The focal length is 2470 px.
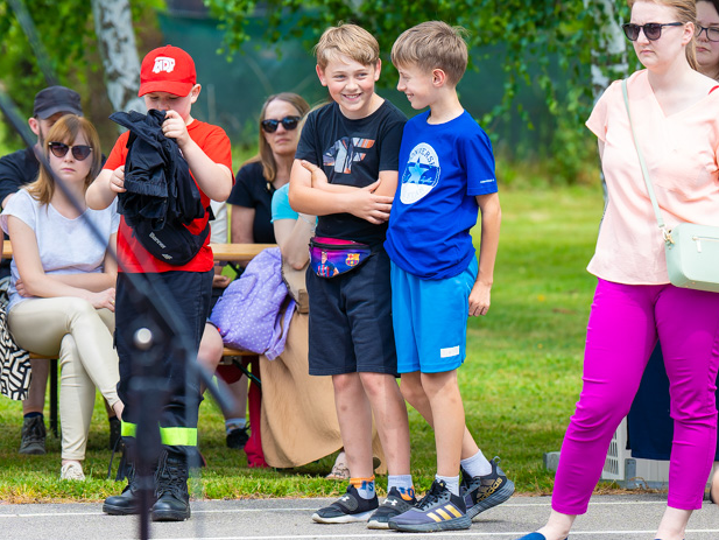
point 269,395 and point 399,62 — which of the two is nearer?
point 399,62

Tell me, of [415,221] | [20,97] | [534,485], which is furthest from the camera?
[20,97]

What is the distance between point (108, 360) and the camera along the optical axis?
38.7ft

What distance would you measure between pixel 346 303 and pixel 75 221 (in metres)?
2.89

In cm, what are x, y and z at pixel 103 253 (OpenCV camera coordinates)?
(-129, -8, 1240)

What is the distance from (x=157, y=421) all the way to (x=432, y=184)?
3.68 meters

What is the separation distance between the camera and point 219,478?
1140 cm

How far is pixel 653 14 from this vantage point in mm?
8105

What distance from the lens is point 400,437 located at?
9.70 meters

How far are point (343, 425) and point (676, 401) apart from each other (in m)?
2.02

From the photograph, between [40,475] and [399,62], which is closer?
[399,62]

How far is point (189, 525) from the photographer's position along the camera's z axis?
9.72m

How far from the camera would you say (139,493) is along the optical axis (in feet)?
18.0

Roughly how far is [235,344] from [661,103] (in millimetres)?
4232

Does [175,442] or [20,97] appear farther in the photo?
[20,97]

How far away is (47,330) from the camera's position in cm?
1197

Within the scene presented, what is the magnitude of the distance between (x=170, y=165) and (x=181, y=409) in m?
1.19

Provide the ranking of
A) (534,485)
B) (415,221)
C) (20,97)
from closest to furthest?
(415,221) < (534,485) < (20,97)

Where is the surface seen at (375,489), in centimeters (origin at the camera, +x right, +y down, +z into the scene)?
(7, 94, 1058)

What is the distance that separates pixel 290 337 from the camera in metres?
12.0

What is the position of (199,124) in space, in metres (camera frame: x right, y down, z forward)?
(-0.66, -0.60, 10.21)

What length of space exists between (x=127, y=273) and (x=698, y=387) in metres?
2.98

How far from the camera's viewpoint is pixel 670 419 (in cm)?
1061
